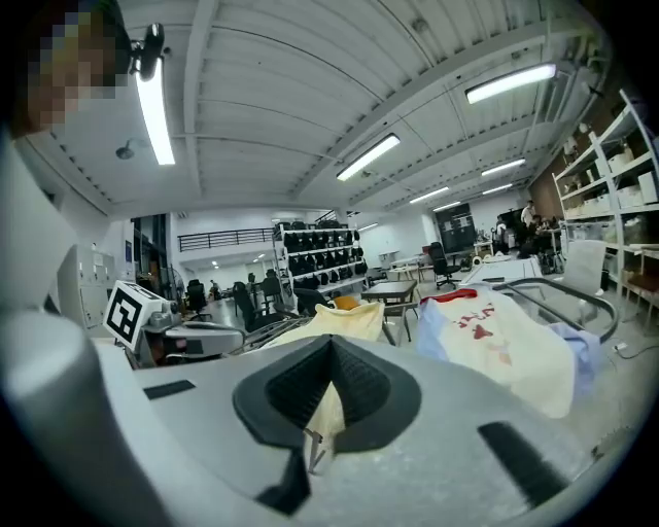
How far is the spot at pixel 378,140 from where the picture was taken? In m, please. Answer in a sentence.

Seen from the camera, the spot at pixel 378,140 lies at a depth of 2.11 m.

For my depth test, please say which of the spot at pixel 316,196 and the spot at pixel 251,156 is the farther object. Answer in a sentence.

Between the spot at pixel 316,196 and the spot at pixel 251,156, the greater distance from the camera belongs to the spot at pixel 316,196.

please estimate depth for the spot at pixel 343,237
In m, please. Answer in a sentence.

The spot at pixel 343,237 is at a depth of 3.74 m.

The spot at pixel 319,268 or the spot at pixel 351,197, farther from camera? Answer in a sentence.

Out of the spot at pixel 319,268 and the spot at pixel 351,197, the one further from the camera is the spot at pixel 351,197.

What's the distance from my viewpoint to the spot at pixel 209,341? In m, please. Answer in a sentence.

Looking through the camera, the spot at pixel 209,341 is about 0.15 m away.

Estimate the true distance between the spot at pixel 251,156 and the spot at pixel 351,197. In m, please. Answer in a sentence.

The distance separating the spot at pixel 251,156 and the spot at pixel 351,197 is roughly 3.09 m.

